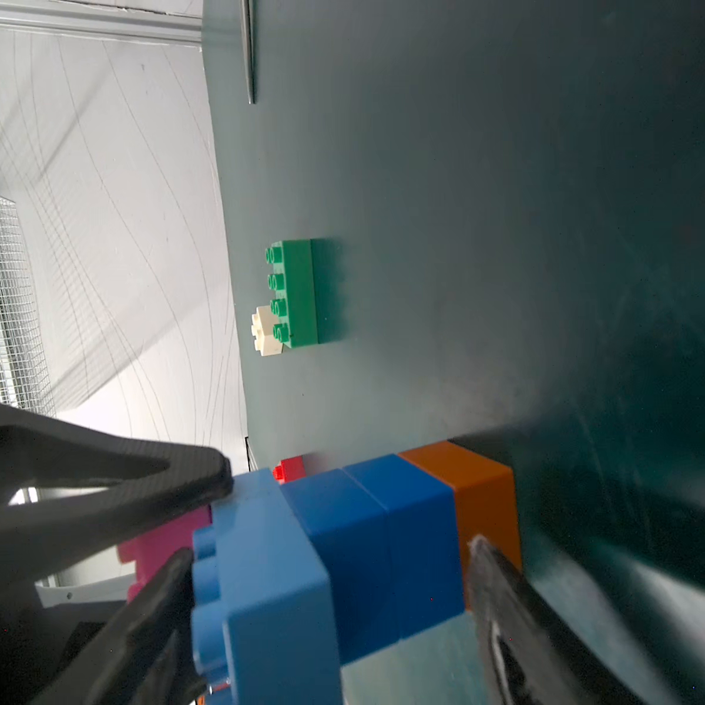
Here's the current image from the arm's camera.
Relative to the green brick at pixel (x=298, y=292), is the gripper on the right or the left in this photo?
Answer:
right
Which way, closer to the camera or farther from it, must the blue block at pixel (x=392, y=536) be carried to arrive at the green brick at pixel (x=298, y=292)?
Answer:
farther
Is the tool center point of the end effector to the left of the blue block at pixel (x=392, y=536)?
Answer:
yes
in the picture, is the blue block at pixel (x=392, y=536) down or up relative to the green brick at pixel (x=298, y=292)?
Answer:
down
